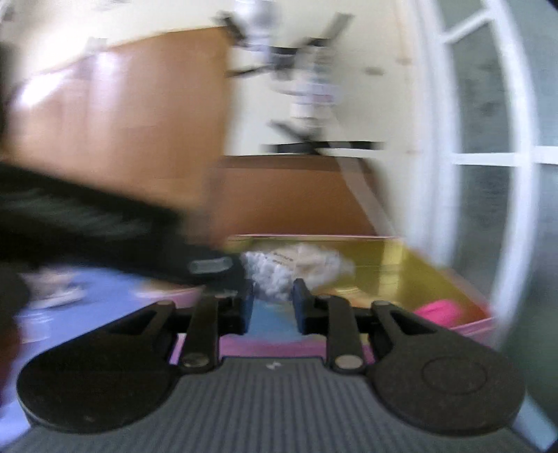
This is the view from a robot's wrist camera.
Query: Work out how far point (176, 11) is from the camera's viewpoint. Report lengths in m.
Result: Maybe 0.453 metres.
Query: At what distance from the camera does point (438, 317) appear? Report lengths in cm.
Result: Its depth is about 20.9 centimetres.
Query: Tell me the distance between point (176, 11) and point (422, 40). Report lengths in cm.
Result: The distance is about 60.1 centimetres.
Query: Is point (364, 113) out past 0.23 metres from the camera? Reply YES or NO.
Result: YES
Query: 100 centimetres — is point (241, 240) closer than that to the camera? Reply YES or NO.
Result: YES
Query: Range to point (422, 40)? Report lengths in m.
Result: It's roughly 0.418 metres from the lens.
